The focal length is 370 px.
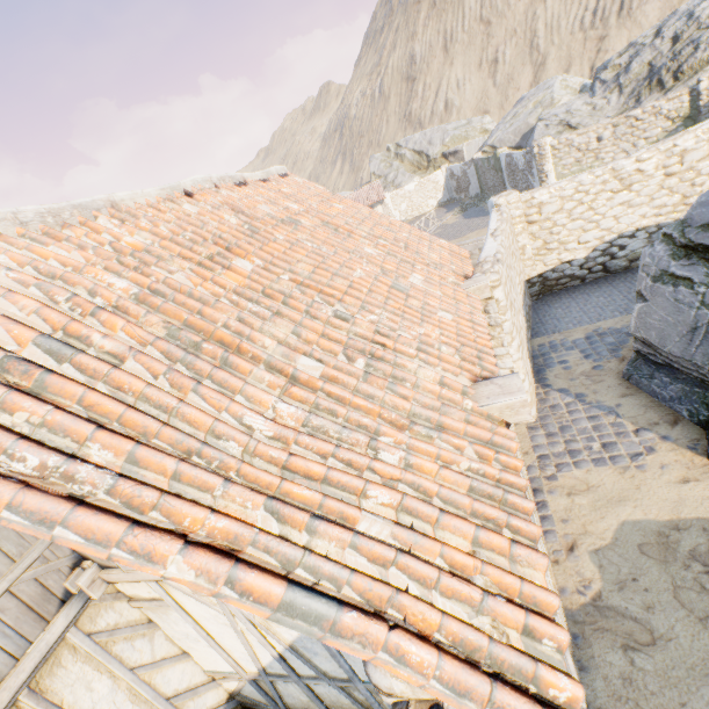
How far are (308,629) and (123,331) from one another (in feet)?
6.51

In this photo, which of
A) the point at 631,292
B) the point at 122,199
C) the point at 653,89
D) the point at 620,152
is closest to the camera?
the point at 122,199

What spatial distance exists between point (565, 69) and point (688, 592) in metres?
56.6

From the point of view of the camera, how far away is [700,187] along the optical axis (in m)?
9.53

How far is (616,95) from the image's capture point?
21.8 metres

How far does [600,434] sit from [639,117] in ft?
56.9

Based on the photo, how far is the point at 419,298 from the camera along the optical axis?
469 centimetres

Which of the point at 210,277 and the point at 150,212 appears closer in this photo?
the point at 210,277

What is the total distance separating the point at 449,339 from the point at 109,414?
10.2ft

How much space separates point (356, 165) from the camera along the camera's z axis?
70870mm

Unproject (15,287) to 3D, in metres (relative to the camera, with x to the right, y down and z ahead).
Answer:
(-2.16, -0.43, 2.33)

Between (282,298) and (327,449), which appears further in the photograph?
(282,298)

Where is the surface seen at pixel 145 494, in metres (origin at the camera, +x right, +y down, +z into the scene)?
(-0.90, 0.60, 1.57)

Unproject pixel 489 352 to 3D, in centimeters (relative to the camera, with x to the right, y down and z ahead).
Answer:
(148, -2, 412)

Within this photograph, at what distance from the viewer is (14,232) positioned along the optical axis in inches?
109

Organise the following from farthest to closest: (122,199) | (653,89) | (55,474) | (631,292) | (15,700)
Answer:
1. (653,89)
2. (631,292)
3. (122,199)
4. (15,700)
5. (55,474)

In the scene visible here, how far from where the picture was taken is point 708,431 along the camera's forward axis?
18.0 feet

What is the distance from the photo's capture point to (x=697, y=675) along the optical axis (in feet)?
11.6

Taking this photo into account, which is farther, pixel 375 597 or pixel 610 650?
pixel 610 650

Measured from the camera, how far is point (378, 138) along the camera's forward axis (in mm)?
66908

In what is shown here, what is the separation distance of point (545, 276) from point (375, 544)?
452 inches

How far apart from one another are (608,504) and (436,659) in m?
5.05

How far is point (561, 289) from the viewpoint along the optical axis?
11324mm
